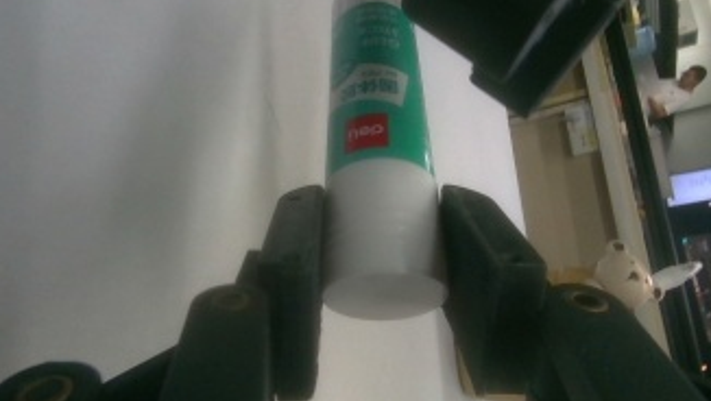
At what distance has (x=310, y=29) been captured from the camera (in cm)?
20.6

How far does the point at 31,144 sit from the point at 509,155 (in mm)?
474

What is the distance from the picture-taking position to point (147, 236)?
0.119 meters

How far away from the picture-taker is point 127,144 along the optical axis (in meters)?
0.119

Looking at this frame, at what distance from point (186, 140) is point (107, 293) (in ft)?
0.158

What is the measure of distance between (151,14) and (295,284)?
105 mm

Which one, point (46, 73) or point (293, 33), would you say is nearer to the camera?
point (46, 73)

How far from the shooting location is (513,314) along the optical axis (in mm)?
68

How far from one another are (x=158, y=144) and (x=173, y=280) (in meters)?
0.037

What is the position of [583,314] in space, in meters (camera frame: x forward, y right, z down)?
(0.064, 0.030, 0.015)

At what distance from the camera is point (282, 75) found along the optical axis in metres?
0.182

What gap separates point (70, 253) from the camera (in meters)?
0.102

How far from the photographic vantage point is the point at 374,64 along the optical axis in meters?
0.099

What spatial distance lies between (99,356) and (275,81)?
0.112m

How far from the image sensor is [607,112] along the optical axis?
4.813 feet

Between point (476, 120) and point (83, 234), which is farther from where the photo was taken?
point (476, 120)

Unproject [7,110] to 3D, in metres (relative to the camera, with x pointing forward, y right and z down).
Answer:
(0.096, -0.073, -0.019)

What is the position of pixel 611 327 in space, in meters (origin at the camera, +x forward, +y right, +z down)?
(0.062, 0.033, 0.016)

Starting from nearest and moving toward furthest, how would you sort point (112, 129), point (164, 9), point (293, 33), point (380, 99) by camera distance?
point (380, 99) < point (112, 129) < point (164, 9) < point (293, 33)

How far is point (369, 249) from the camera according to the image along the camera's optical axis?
0.251ft

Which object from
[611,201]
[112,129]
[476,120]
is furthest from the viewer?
[611,201]

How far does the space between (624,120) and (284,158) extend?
115.2 centimetres

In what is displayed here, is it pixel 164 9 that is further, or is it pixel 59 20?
pixel 164 9
